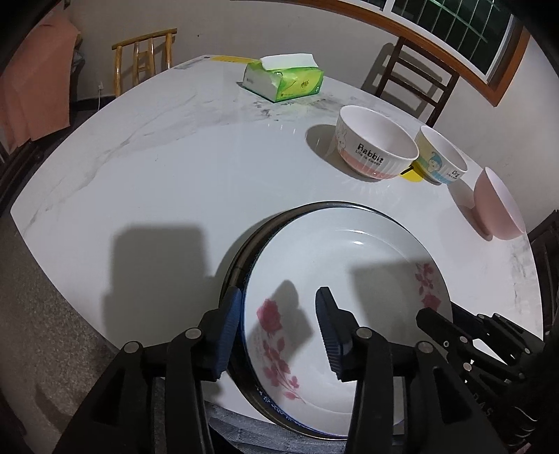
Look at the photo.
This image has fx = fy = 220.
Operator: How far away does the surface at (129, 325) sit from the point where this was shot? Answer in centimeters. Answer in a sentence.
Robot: The surface at (129, 325) has a depth from the camera of 13.3 centimeters.
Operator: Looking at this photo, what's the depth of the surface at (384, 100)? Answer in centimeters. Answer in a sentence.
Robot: In this image, the depth of the surface at (384, 100) is roughly 88.1 centimeters.
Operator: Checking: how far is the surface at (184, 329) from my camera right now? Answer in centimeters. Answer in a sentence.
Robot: From the viewpoint of this photo, the surface at (184, 329) is 14.3 centimeters away.
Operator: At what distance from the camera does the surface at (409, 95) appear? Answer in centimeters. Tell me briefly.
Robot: The depth of the surface at (409, 95) is 80.4 centimeters.
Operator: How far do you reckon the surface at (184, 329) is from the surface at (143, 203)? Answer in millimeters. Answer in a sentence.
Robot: A string stretched from the surface at (184, 329) to the surface at (143, 203) would measure 134 millimeters.
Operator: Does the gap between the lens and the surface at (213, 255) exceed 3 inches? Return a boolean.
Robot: True
